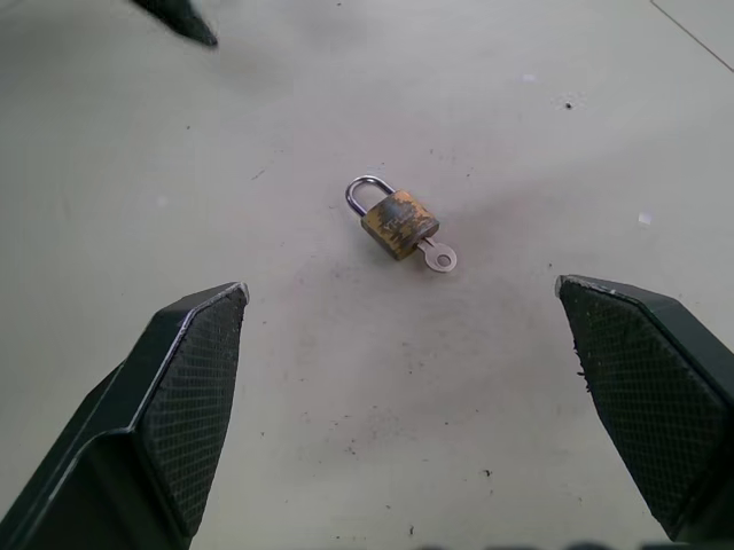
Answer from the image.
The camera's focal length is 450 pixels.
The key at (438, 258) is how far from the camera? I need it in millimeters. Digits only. 189
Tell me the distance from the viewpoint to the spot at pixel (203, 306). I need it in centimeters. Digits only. 7.8
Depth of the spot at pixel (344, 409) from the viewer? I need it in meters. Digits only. 0.161
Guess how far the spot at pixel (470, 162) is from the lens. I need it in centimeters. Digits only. 21.3
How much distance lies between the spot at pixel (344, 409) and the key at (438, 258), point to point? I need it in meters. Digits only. 0.072
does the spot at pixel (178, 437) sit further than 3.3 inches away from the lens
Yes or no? No.
